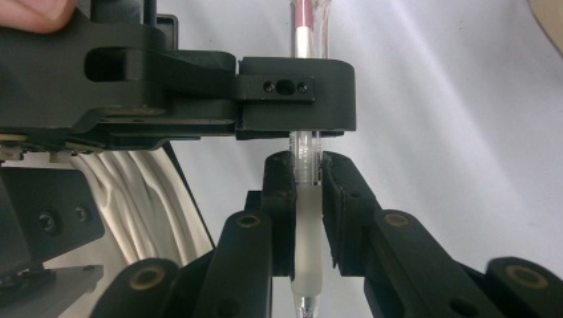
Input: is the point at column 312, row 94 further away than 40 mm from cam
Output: yep
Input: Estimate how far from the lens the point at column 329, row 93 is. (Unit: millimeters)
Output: 81 mm from the camera.
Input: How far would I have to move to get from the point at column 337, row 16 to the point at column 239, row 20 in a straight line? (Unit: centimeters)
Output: The distance is about 7.5 cm.
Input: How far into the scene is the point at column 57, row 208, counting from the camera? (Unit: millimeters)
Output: It's 117 mm away.
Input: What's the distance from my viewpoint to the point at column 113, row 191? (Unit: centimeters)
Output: Approximately 24.4 cm.
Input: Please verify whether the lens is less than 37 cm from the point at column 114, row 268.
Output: yep
